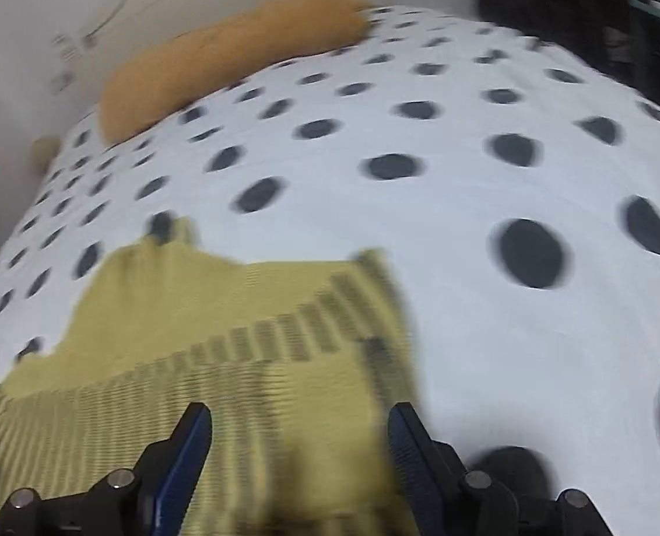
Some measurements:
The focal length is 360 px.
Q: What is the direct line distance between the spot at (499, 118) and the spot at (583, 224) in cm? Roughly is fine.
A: 21 centimetres
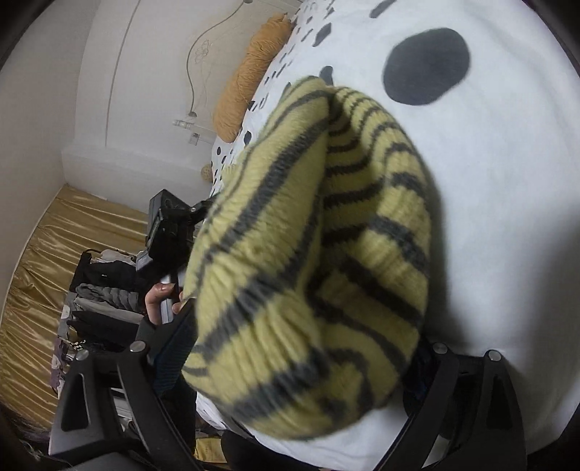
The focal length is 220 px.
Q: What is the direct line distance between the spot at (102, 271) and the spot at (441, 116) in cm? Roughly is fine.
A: 184 centimetres
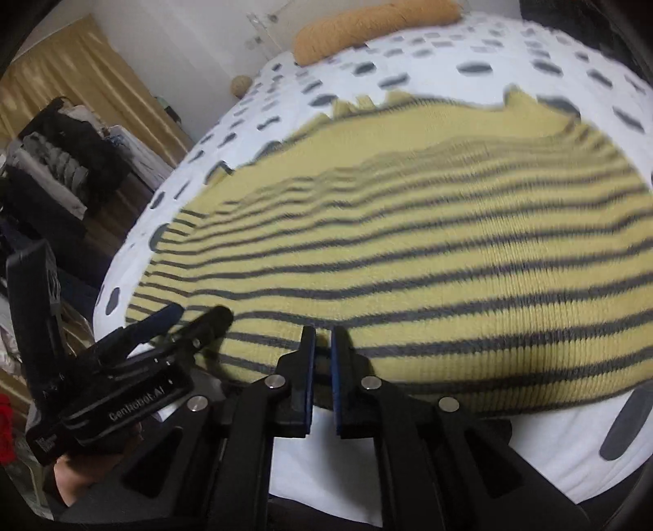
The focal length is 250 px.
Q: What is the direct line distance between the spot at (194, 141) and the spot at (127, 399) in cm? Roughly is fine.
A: 239 centimetres
